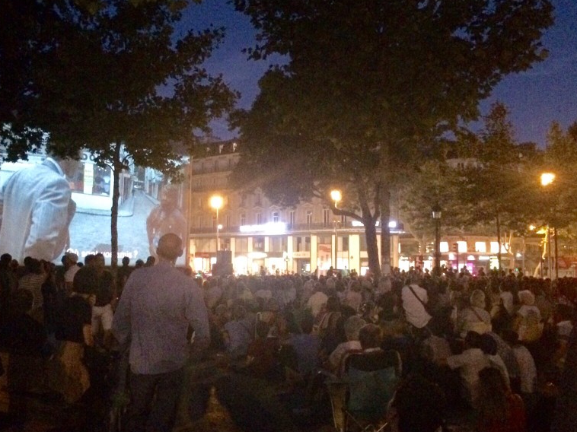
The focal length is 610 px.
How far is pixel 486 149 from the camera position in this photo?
26.6m

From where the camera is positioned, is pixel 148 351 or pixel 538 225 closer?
pixel 148 351

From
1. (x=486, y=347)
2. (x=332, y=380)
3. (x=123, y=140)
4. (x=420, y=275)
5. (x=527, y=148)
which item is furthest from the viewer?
(x=527, y=148)

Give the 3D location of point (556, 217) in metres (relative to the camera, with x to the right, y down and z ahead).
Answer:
(13.16, 0.06, 30.59)

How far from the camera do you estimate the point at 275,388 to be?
9.66 m

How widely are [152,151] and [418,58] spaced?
329 inches

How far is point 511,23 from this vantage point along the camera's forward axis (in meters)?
14.4

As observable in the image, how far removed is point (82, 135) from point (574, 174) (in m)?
23.1

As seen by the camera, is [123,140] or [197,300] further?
[123,140]

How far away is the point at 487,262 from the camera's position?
206 feet

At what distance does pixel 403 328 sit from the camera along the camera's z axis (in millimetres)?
8904

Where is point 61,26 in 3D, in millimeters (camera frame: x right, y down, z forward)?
(-5944, -4966, 15901)

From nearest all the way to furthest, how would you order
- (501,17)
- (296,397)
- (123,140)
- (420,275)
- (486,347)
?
(486,347) → (296,397) → (501,17) → (123,140) → (420,275)

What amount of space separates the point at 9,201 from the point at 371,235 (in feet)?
53.1

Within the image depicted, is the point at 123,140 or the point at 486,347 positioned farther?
the point at 123,140

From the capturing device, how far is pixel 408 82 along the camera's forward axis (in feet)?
48.7

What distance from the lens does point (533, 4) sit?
560 inches

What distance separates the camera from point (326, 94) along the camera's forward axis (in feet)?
51.6

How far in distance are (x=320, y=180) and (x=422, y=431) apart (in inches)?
998

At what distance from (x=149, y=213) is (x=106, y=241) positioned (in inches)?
109

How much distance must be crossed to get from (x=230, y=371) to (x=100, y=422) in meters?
4.46

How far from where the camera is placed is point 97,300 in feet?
25.3

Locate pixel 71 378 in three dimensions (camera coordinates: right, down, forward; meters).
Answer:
(-2.36, 1.76, 6.55)
